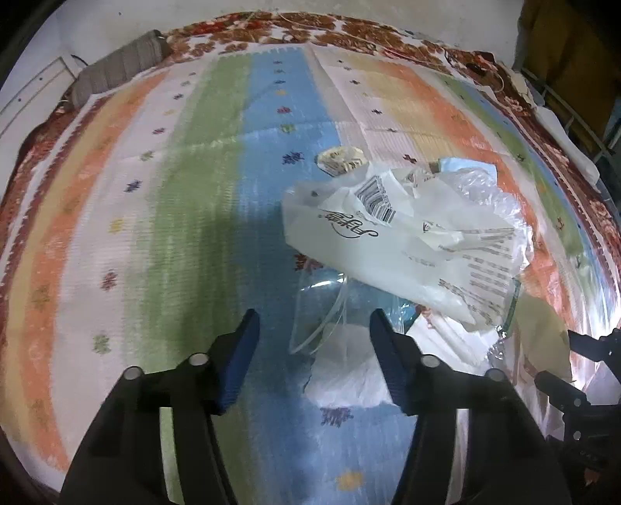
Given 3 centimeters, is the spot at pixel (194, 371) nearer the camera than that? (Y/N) N
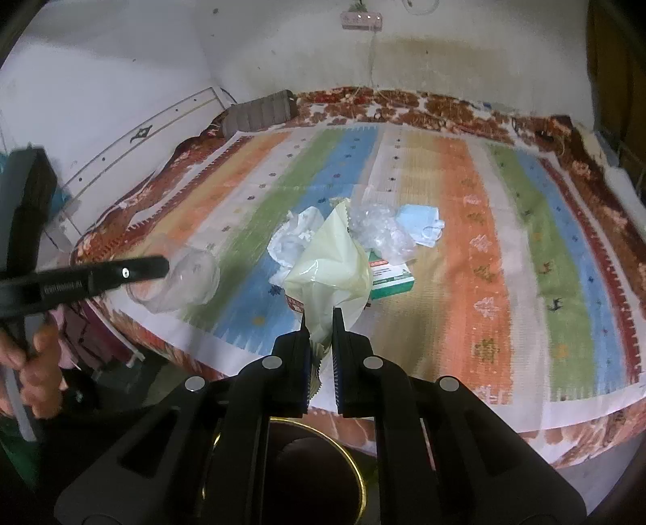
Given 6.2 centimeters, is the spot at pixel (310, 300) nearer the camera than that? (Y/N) N
